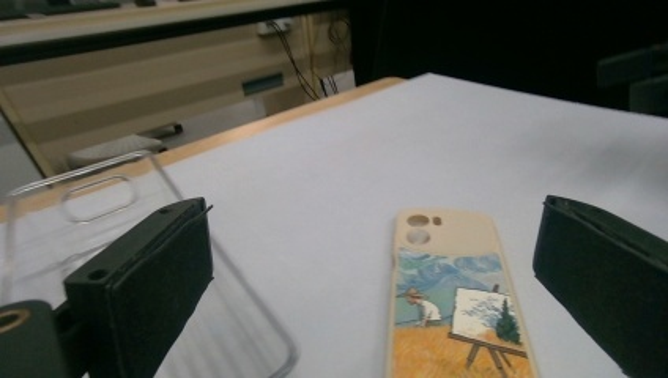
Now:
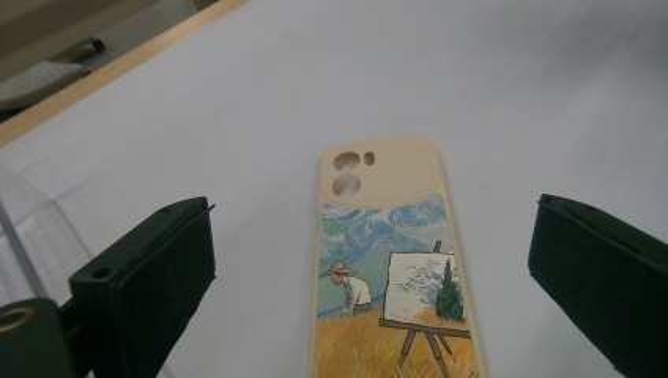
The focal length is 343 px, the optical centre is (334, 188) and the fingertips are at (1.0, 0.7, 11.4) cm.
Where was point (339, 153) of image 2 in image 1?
[411, 214]
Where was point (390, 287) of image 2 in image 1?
[456, 311]
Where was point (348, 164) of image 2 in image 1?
[419, 223]
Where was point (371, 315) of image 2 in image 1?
[440, 329]
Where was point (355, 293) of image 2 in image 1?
[427, 312]
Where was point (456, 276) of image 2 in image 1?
[512, 311]
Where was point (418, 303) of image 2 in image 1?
[480, 325]
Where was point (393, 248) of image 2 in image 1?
[458, 284]
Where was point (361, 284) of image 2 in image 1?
[432, 306]
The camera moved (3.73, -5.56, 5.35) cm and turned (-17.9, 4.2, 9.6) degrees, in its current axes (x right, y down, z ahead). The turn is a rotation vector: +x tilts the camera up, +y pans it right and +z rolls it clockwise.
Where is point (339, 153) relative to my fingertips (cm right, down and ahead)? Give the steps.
Same point in image 1: (411, 214)
Lens distortion: small
Corrected for the turn = (411, 214) rotated by (17.9, -4.2, -9.6) degrees = (381, 95)
Parallax in y = 95 - 153 = -58 px
Pixels from centre = 95 - 188 = -93 px
Depth = (focal length * move down - pixels from centre * move ahead) / parallax = (343 * (-5.56) - (-93) * 5.35) / (-58) = (-1907.08 - (-497.55)) / (-58) = -1409.53 / (-58) = 24.3 cm
Right of the camera = (x - centre x) * depth / focal length = (339 - 334) * 24.3 / 343 = 0.4 cm
Down from the camera = (y - centre y) * depth / focal length = (153 - 188) * 24.3 / 343 = -2.5 cm
Offset = (right, down, depth) - fingertips = (0.4, -2.5, 24.3) - (1.0, 0.7, 11.4) = (-0.6, -3.2, 12.9) cm
Is that point where the fingertips would close? no
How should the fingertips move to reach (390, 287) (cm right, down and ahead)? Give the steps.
Same point in image 1: (456, 311)
Lens distortion: small
Corrected for the turn = (456, 311) rotated by (17.9, -4.2, -9.6) degrees = (432, 180)
Parallax in y = 180 - 287 = -107 px
Pixels from centre = 180 - 188 = -8 px
Depth = (focal length * move down - pixels from centre * move ahead) / parallax = (343 * (-5.56) - (-8) * 5.35) / (-107) = (-1907.08 - (-42.8)) / (-107) = -1864.28 / (-107) = 17.4 cm
Right of the camera = (x - centre x) * depth / focal length = (390 - 334) * 17.4 / 343 = 2.8 cm
Down from the camera = (y - centre y) * depth / focal length = (287 - 188) * 17.4 / 343 = 5.0 cm
Offset = (right, down, depth) - fingertips = (2.8, 5.0, 17.4) - (1.0, 0.7, 11.4) = (1.8, 4.3, 6.0) cm
Is that point where the fingertips would close? no
